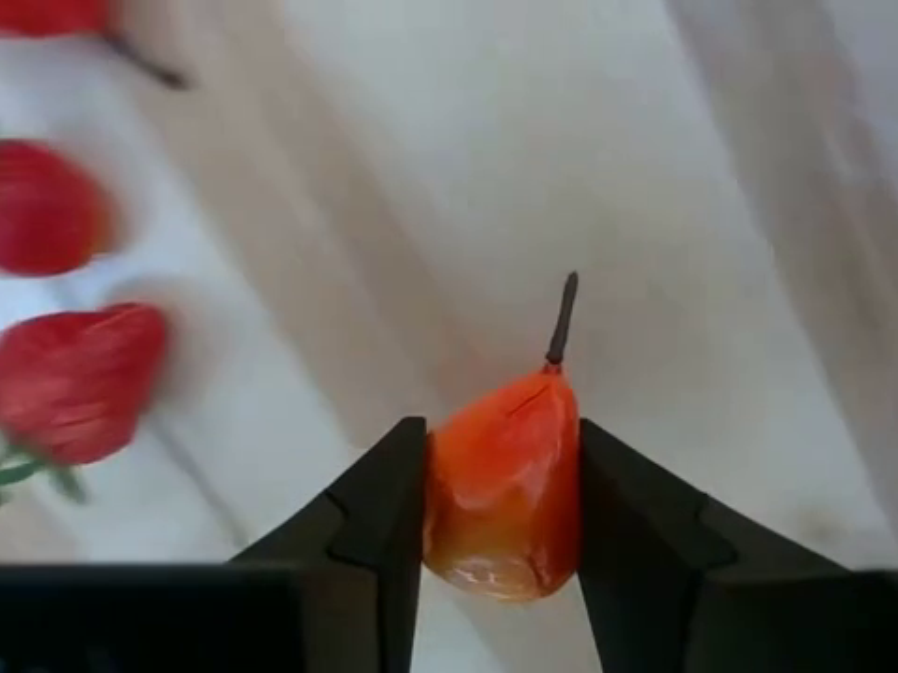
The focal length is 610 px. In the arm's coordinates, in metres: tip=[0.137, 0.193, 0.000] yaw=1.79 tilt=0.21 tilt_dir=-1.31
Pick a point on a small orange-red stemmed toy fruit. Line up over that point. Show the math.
Small orange-red stemmed toy fruit: at (506, 481)
Going straight down, the gripper lands at: (497, 443)
Error right in the image ≈ 0.003 m
Error up in the image ≈ 0.004 m
Image right, in the arm's axes = (cos(yaw), sin(yaw)) = (cos(1.79), sin(1.79)) = (-0.217, 0.976)
Image up, in the arm's axes = (-sin(yaw), cos(yaw)) = (-0.976, -0.217)
Move = error right * image right + error up * image up = 0.003 * (-0.217, 0.976) + 0.004 * (-0.976, -0.217) = (-0.005, 0.002) m
Target = tip + move = (0.137, 0.193) + (-0.005, 0.002) = (0.132, 0.195) m
Length of the move = sqrt((-0.005)^2 + 0.002^2) = 0.005 m
Lined up before the move (within 0.02 m)? 0.005 < 0.02, so yes
